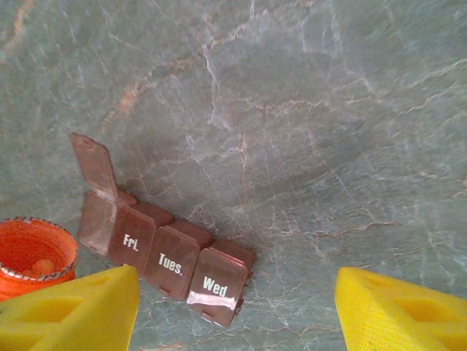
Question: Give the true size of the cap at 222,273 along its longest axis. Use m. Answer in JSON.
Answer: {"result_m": 0.043}

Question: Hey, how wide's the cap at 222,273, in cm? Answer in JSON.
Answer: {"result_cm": 2.8}

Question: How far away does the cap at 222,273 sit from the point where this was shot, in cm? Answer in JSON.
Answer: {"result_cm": 15.0}

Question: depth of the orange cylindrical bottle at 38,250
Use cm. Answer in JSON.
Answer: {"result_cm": 13.5}

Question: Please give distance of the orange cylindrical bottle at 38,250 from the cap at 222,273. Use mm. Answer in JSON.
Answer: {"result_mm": 90}

